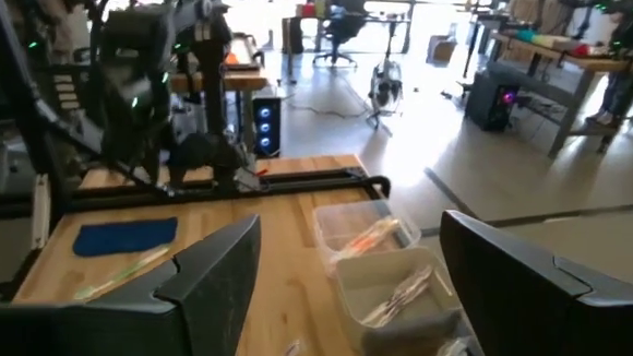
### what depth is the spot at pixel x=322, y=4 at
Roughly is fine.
423 centimetres

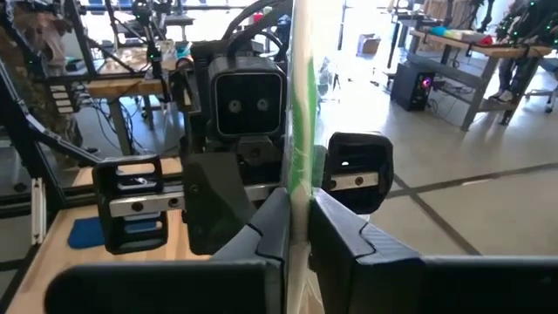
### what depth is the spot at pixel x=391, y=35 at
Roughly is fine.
447 centimetres

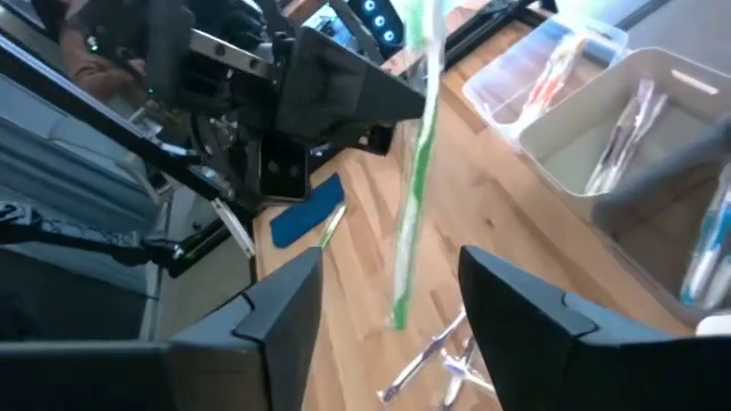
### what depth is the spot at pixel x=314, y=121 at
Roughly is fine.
21 centimetres

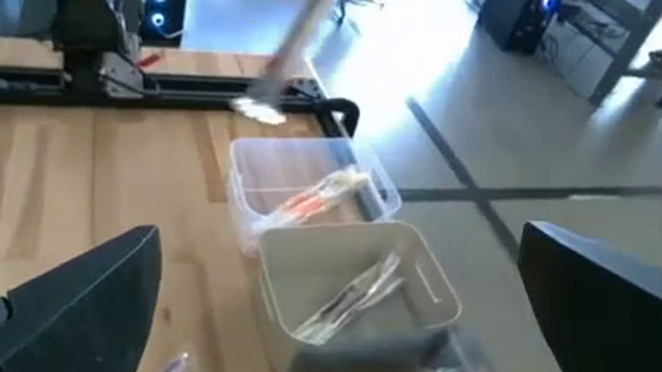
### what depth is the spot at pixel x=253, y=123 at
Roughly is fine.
86 centimetres

